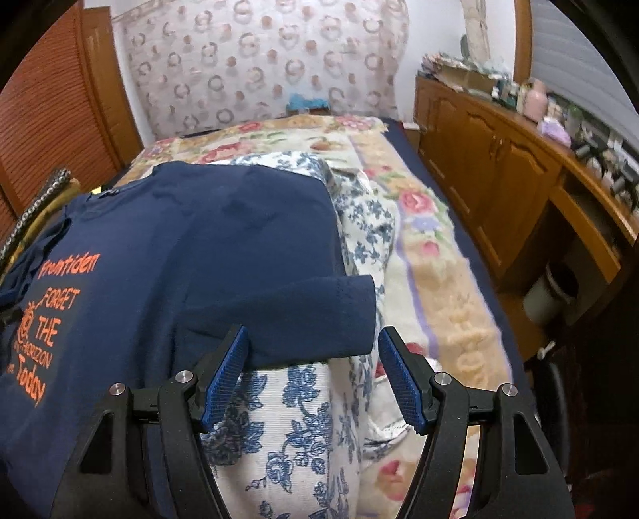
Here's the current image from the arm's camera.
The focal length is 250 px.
### the camera and the shirt near column 200, row 248 more than 3 in apart? Yes or no?
Yes

### Range to the flowered bedspread near column 435, row 248 (inches)? Use a full sentence.
The z-distance from the camera to the flowered bedspread near column 435, row 248 is 20.3 in.

### Depth reading at the blue floral cloth near column 304, row 431 (inches)? Use a full sentence.
The camera is separated from the blue floral cloth near column 304, row 431 by 3.8 in.

